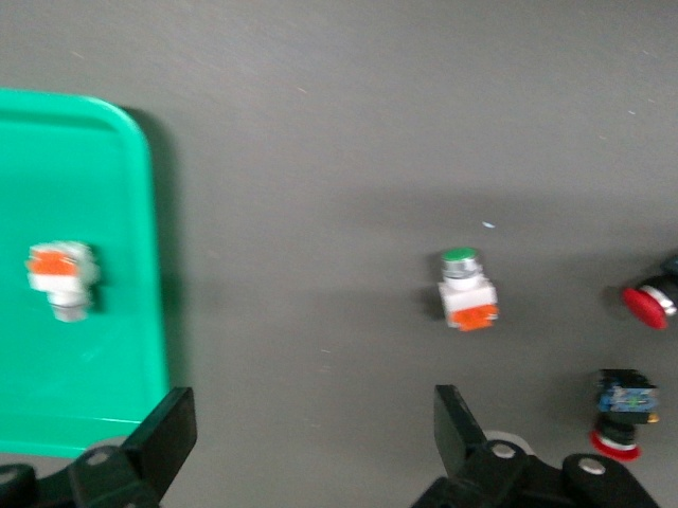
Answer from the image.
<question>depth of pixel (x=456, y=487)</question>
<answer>Around 3.4 inches.</answer>
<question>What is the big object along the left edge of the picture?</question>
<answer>A green plastic tray</answer>
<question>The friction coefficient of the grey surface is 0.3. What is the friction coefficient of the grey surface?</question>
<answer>It is 0.3</answer>
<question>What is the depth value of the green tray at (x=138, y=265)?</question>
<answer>Around 12.7 inches.</answer>
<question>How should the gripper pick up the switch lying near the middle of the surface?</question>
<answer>Gently, by the sides of its white body</answer>
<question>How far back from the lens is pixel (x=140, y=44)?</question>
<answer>Around 11.6 inches.</answer>
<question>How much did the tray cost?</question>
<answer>I can't tell its price from the photo.</answer>
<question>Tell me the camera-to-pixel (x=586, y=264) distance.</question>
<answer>Around 13.3 inches.</answer>
